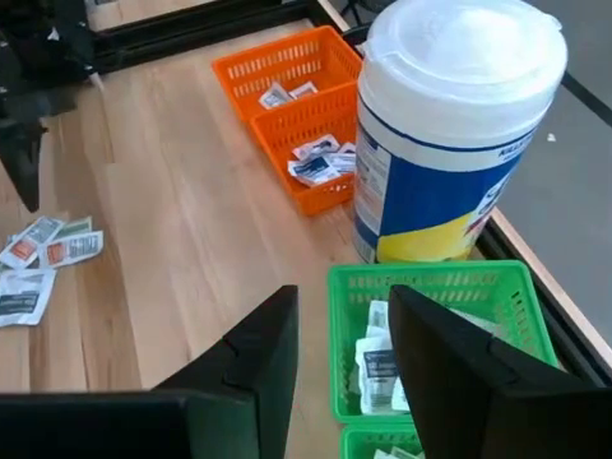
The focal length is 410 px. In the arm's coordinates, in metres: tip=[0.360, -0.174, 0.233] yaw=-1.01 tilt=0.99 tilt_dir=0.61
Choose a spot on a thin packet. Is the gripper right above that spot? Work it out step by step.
Thin packet: at (323, 145)
Going straight down, the gripper lands at: (347, 429)
Error right in the image ≈ -0.013 m
Error up in the image ≈ 0.287 m
Image right, in the arm's axes = (cos(yaw), sin(yaw)) = (cos(-1.01), sin(-1.01)) = (0.532, -0.847)
Image up, in the arm's axes = (-sin(yaw), cos(yaw)) = (0.847, 0.532)
Move = error right × image right + error up × image up = -0.013 × (0.532, -0.847) + 0.287 × (0.847, 0.532) = (0.236, 0.164) m
New position = tip + move = (0.360, -0.174) + (0.236, 0.164) = (0.596, -0.010) m
Length of the move = √(0.236² + 0.164²) = 0.287 m
Lined up (within 0.02 m)? 0.287 ≥ 0.02, so no
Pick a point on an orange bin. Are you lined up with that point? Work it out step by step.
Orange bin: at (318, 115)
Going straight down, the gripper lands at: (347, 429)
Error right in the image ≈ -0.018 m
Error up in the image ≈ 0.310 m
Image right, in the arm's axes = (cos(yaw), sin(yaw)) = (cos(-1.01), sin(-1.01)) = (0.532, -0.847)
Image up, in the arm's axes = (-sin(yaw), cos(yaw)) = (0.847, 0.532)
Move = error right × image right + error up × image up = -0.018 × (0.532, -0.847) + 0.310 × (0.847, 0.532) = (0.253, 0.180) m
New position = tip + move = (0.360, -0.174) + (0.253, 0.180) = (0.613, 0.006) m
Length of the move = √(0.253² + 0.180²) = 0.310 m
Lined up (within 0.02 m)? 0.310 ≥ 0.02, so no
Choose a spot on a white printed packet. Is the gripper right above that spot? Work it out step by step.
White printed packet: at (19, 298)
Going straight down, the gripper lands at: (347, 429)
Error right in the image ≈ -0.296 m
Error up in the image ≈ 0.116 m
Image right, in the arm's axes = (cos(yaw), sin(yaw)) = (cos(-1.01), sin(-1.01)) = (0.532, -0.847)
Image up, in the arm's axes = (-sin(yaw), cos(yaw)) = (0.847, 0.532)
Move = error right × image right + error up × image up = -0.296 × (0.532, -0.847) + 0.116 × (0.847, 0.532) = (-0.059, 0.312) m
New position = tip + move = (0.360, -0.174) + (-0.059, 0.312) = (0.301, 0.138) m
Length of the move = √((-0.059)² + 0.312²) = 0.318 m
Lined up (within 0.02 m)? 0.318 ≥ 0.02, so no
